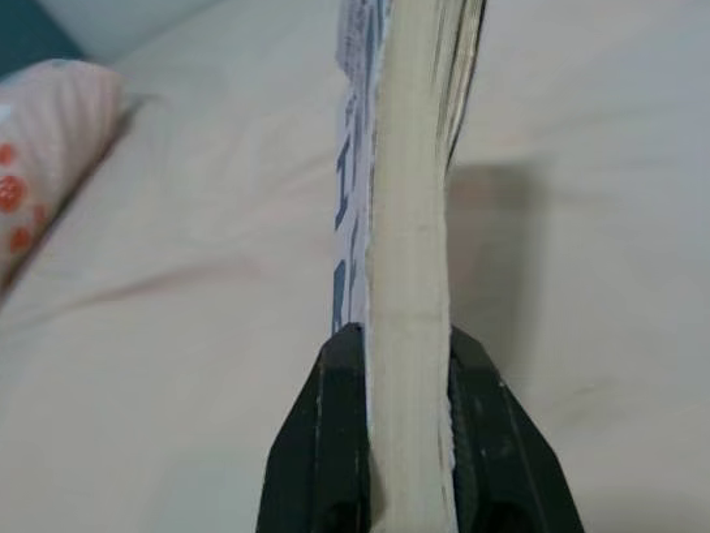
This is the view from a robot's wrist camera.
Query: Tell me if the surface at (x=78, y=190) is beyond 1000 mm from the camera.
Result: no
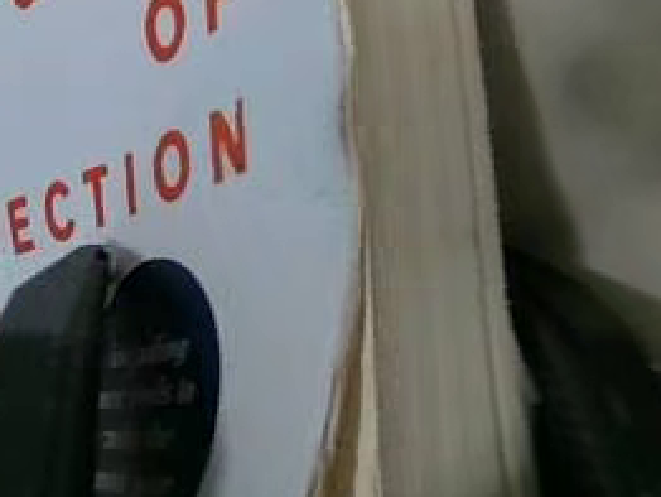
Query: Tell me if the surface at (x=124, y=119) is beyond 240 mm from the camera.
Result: no
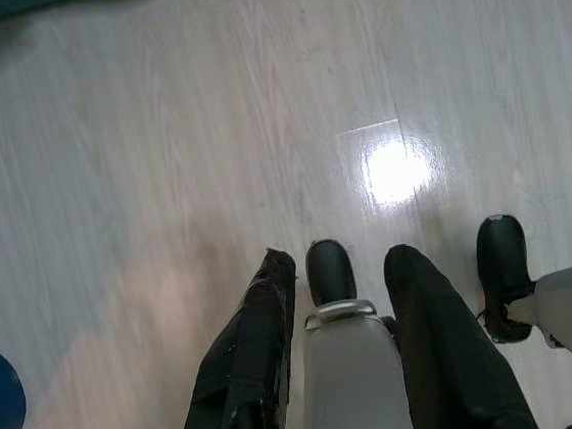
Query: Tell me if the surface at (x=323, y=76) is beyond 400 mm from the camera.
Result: yes
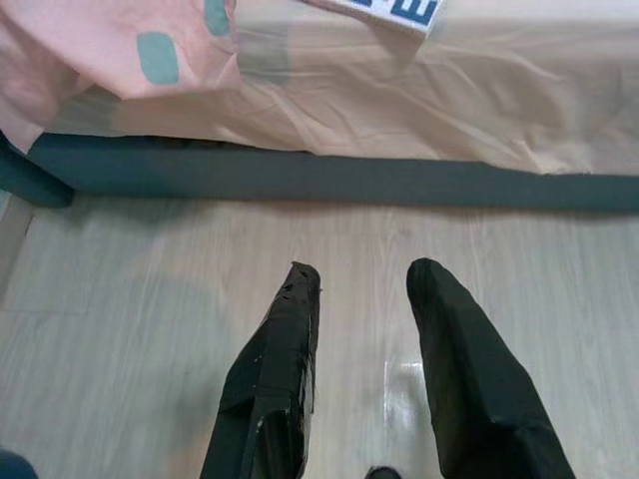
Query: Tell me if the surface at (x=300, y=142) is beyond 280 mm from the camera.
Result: yes
